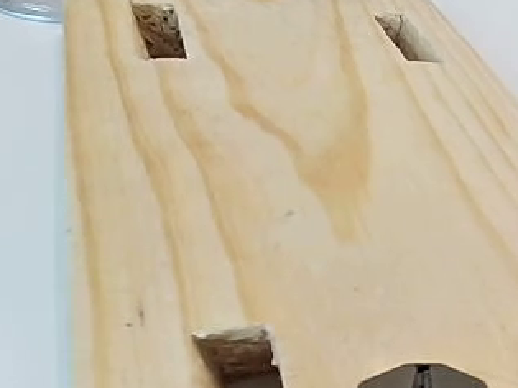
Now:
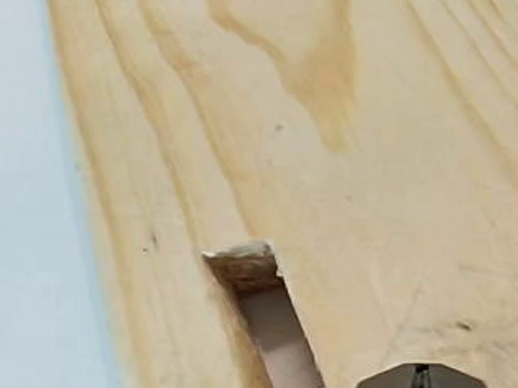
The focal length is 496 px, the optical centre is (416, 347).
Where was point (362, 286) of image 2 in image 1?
out of view
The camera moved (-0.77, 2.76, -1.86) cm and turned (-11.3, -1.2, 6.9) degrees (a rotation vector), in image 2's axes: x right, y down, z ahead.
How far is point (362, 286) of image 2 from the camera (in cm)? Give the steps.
Match in image 1: out of view, so can't triangulate
Estimated depth ≈ 11.8 cm
